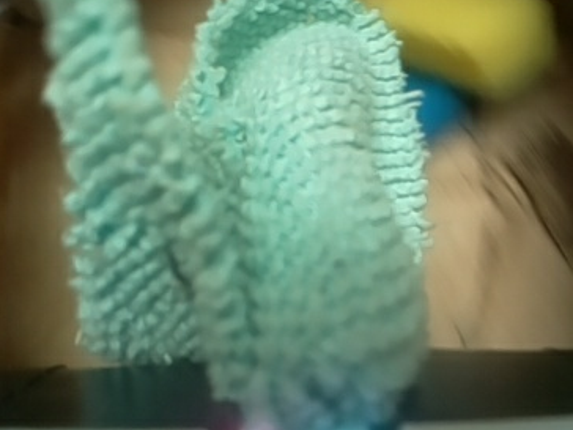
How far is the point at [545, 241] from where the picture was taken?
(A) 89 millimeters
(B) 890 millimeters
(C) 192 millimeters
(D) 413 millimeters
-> (C)
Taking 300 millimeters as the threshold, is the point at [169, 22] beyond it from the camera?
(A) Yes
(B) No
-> (B)
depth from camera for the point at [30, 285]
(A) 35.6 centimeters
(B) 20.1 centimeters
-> (B)
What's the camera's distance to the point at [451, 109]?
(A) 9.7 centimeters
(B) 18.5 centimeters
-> (B)
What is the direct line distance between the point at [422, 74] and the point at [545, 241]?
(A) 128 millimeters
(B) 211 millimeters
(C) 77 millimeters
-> (C)
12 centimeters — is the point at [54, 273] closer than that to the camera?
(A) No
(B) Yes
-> (A)
